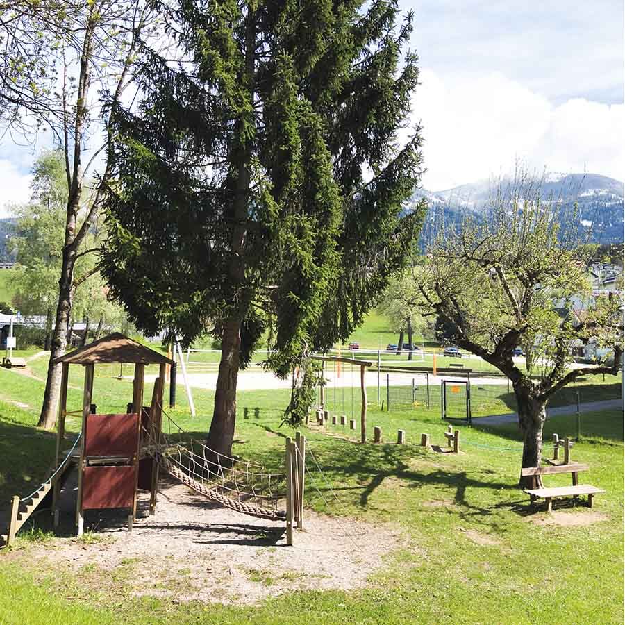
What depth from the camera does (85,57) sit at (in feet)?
49.5

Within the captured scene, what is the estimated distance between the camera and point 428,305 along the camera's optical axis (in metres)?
15.9

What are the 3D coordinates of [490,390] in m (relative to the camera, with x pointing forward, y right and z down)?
(33.72, 10.36, 4.55)

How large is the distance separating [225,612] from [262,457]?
8.32 m

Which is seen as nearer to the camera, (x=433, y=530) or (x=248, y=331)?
(x=433, y=530)

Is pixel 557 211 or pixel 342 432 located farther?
pixel 342 432

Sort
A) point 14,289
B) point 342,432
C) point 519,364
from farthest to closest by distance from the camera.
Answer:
point 519,364 → point 14,289 → point 342,432

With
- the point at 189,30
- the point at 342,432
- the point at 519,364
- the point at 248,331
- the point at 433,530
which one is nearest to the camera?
the point at 433,530

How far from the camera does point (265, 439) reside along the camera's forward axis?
18344mm

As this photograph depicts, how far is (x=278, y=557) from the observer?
9508mm

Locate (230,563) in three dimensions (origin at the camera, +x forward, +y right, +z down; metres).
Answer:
(9.21, -1.30, 3.99)

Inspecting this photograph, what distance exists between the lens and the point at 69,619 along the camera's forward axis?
23.0 ft

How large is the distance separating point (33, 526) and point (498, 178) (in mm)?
14680

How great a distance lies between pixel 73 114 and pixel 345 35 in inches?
258

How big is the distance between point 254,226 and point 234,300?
1.73 meters

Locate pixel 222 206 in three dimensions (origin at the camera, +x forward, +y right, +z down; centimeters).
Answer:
(1425, -221, -260)

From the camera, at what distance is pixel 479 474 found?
14.9m

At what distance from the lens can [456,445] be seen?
17.2m

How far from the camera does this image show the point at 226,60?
12781 mm

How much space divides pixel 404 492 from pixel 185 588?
6371 millimetres

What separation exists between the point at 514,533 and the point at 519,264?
22.1 ft

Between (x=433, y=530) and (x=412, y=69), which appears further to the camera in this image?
(x=412, y=69)

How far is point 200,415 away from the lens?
2266 cm
